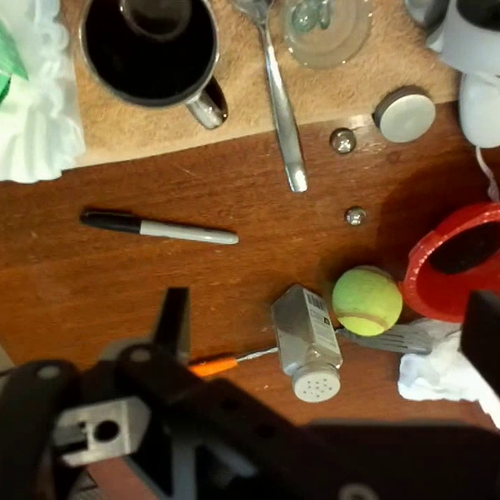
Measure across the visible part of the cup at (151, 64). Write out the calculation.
Real span ≈ 6.9 cm
Edge pixels: (87, 64), (215, 64)
Apparent span = 215 − 87 = 128 px
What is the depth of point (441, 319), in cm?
47.7
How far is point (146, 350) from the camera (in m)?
0.116
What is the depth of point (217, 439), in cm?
8.4
